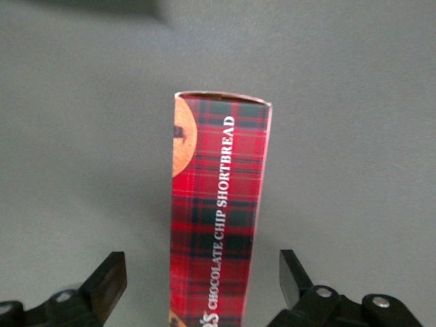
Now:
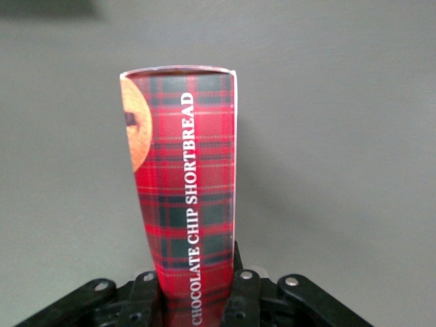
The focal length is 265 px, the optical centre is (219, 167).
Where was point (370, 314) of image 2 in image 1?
out of view
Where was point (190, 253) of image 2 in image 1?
moved
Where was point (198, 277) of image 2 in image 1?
moved
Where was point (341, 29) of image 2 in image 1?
[410, 76]
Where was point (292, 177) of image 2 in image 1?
[342, 225]
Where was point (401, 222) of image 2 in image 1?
out of view
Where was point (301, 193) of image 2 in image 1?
[350, 244]
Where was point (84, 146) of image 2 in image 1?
[108, 177]
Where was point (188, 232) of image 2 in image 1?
moved
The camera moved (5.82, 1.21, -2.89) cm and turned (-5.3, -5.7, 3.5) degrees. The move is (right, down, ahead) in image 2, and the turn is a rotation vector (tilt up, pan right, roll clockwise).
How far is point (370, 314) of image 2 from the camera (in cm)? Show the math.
Match in image 1: out of view, so can't triangulate
Estimated depth ≈ 27.3 cm
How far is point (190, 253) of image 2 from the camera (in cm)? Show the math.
Match in image 1: it moved, so can't triangulate
Estimated depth ≈ 10.0 cm
